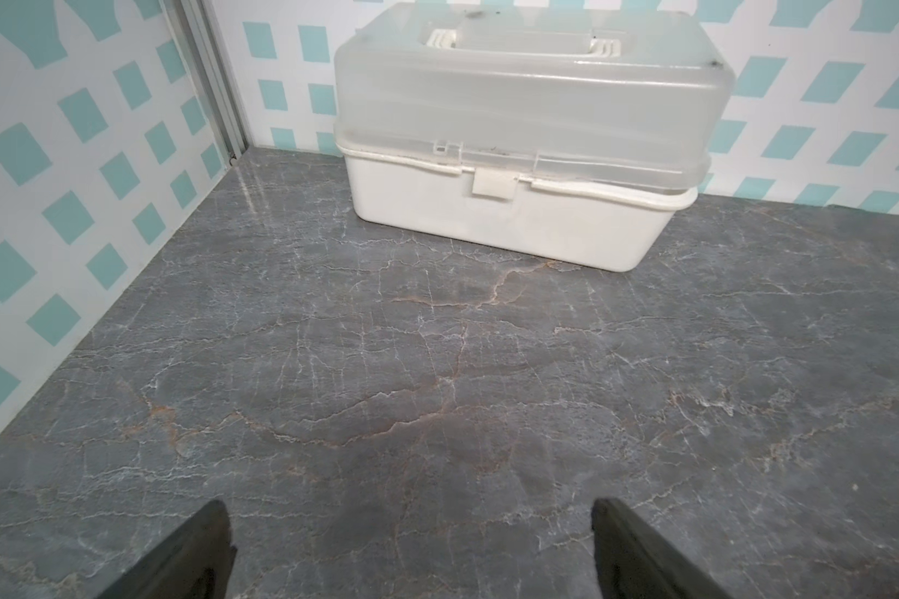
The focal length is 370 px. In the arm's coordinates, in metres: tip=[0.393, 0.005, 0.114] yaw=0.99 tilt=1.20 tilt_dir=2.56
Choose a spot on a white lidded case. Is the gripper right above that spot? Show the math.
White lidded case: pixel (501, 221)
Going straight down, the gripper lands at: (408, 590)
Gap right in the image ≈ 0.075 m
Gap up in the image ≈ 0.221 m
Image right, in the arm's axes = (cos(yaw), sin(yaw)) = (cos(0.99), sin(0.99)) = (0.549, 0.836)
Image up, in the arm's axes = (-sin(yaw), cos(yaw)) = (-0.836, 0.549)
Move = gap right · image right + gap up · image up = 0.075 · (0.549, 0.836) + 0.221 · (-0.836, 0.549) = (-0.144, 0.184) m
Goal = tip + move = (0.393, 0.005) + (-0.144, 0.184) = (0.249, 0.189) m
Length of the move = √((-0.144)² + 0.184²) = 0.234 m
Lined up (within 0.02 m)? 0.234 ≥ 0.02, so no
